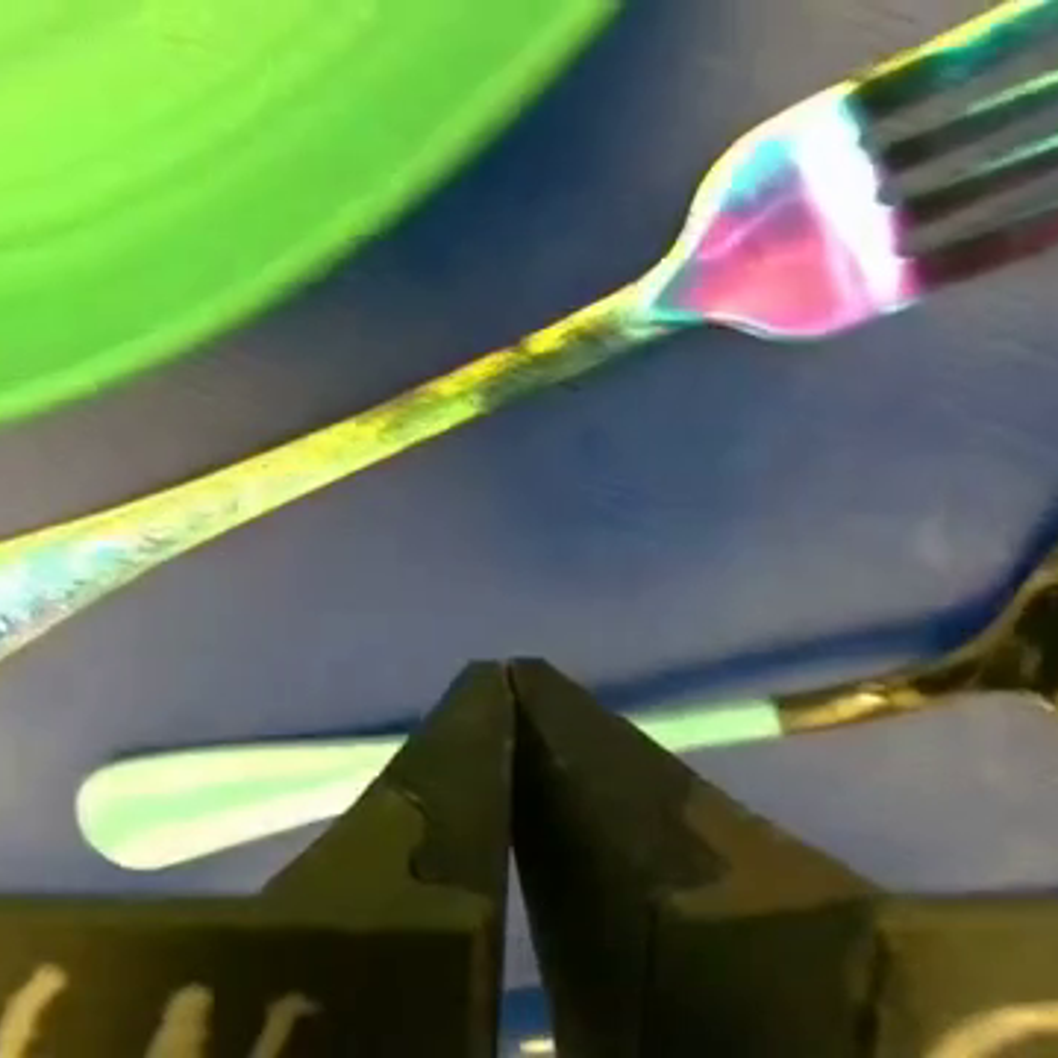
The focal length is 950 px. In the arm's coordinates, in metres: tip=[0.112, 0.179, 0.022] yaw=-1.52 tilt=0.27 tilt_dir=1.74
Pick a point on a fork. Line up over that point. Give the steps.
Fork: at (433, 398)
Going straight down, the gripper lands at: (538, 588)
Gap right in the picture ≈ -0.016 m
Gap up in the picture ≈ 0.027 m
Picture right, in the arm's axes = (cos(yaw), sin(yaw)) = (cos(-1.52), sin(-1.52)) = (0.051, -0.999)
Picture up, in the arm's axes = (-sin(yaw), cos(yaw)) = (0.999, 0.051)
Move = gap right × picture right + gap up × picture up = -0.016 × (0.051, -0.999) + 0.027 × (0.999, 0.051) = (0.026, 0.017) m
Goal = tip + move = (0.112, 0.179) + (0.026, 0.017) = (0.138, 0.196) m
Length of the move = √(0.026² + 0.017²) = 0.031 m
Already lined up (within 0.02 m)? 0.031 ≥ 0.02, so no
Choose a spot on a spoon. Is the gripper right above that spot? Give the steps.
Spoon: at (753, 706)
Going straight down, the gripper lands at: (538, 588)
Gap right in the picture ≈ 0.031 m
Gap up in the picture ≈ -0.015 m
Picture right, in the arm's axes = (cos(yaw), sin(yaw)) = (cos(-1.52), sin(-1.52)) = (0.051, -0.999)
Picture up, in the arm's axes = (-sin(yaw), cos(yaw)) = (0.999, 0.051)
Move = gap right × picture right + gap up × picture up = 0.031 × (0.051, -0.999) + (-0.015) × (0.999, 0.051) = (-0.013, -0.032) m
Goal = tip + move = (0.112, 0.179) + (-0.013, -0.032) = (0.099, 0.147) m
Length of the move = √((-0.013)² + (-0.032)²) = 0.035 m
Lined up (within 0.02 m)? 0.035 ≥ 0.02, so no
